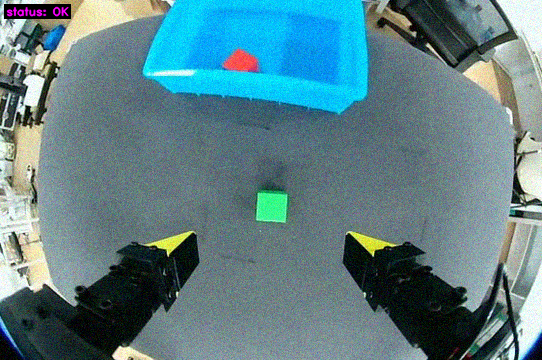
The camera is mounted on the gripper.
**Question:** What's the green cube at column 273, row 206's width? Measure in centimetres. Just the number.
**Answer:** 3.1

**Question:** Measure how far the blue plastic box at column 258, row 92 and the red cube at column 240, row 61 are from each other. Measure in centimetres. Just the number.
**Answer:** 4.4

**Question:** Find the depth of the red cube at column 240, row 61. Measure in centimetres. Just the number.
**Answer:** 20.3

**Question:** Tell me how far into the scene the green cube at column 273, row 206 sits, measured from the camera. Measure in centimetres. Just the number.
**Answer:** 19.7

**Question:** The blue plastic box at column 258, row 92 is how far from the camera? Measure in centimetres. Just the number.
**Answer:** 20.4

